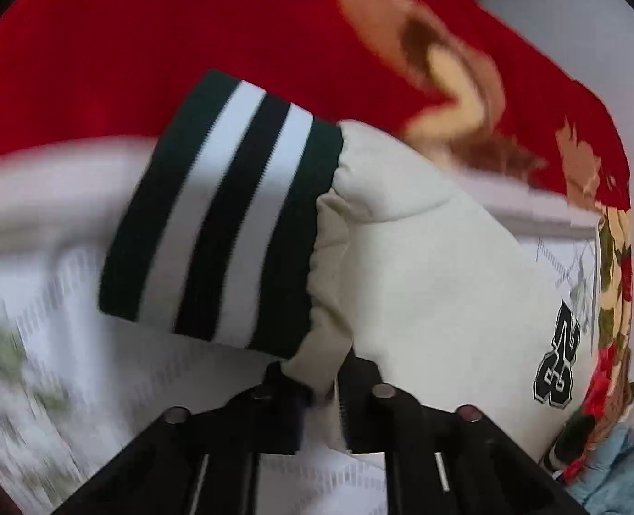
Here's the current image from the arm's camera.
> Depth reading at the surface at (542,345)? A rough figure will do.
16 cm
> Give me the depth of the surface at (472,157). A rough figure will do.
14 cm
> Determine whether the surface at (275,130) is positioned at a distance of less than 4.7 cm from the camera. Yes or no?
no
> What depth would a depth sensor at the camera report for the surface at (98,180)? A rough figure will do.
8 cm
